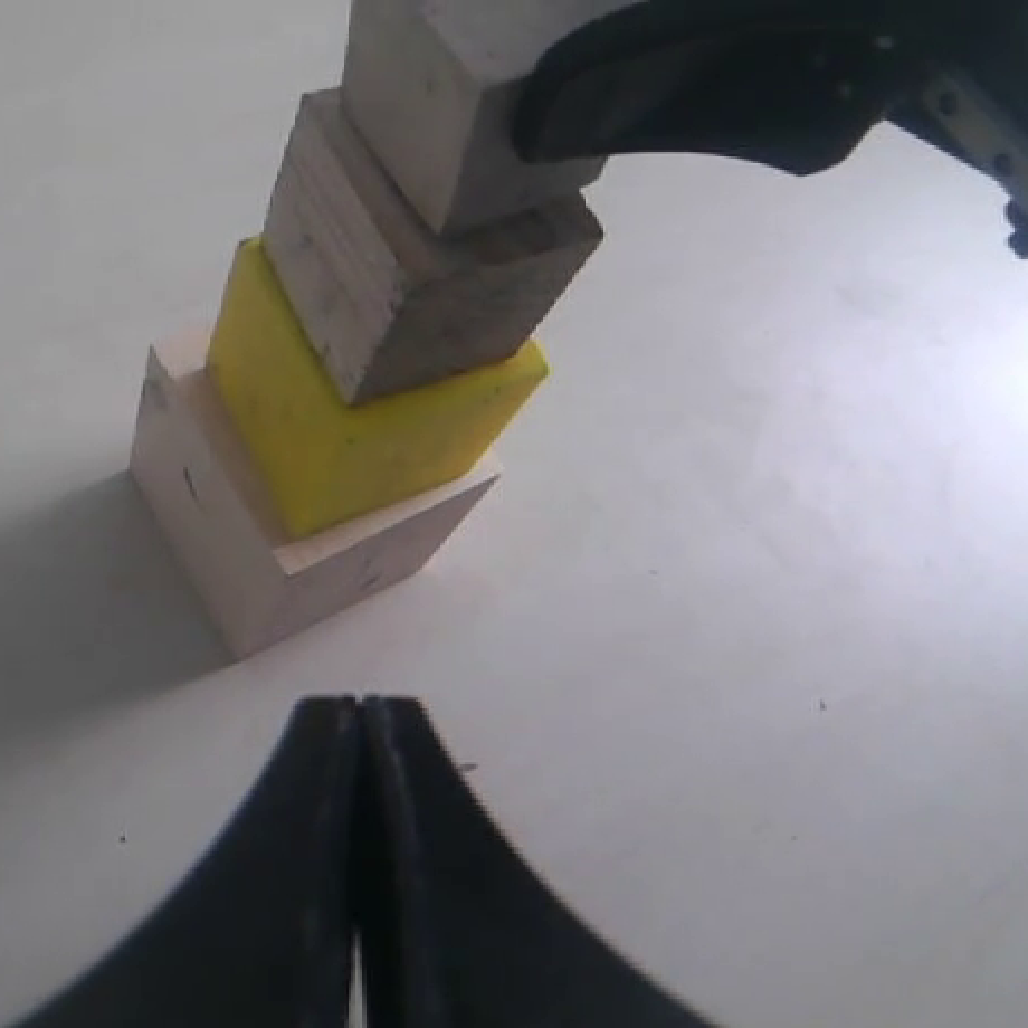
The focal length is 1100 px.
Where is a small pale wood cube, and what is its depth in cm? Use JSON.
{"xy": [403, 307], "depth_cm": 22.1}
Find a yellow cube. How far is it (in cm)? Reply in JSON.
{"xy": [334, 459], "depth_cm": 26.3}
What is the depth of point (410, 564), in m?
0.372
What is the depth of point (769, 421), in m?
0.474
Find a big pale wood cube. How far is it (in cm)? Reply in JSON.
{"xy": [434, 77], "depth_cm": 19.7}
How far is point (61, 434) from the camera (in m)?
0.390
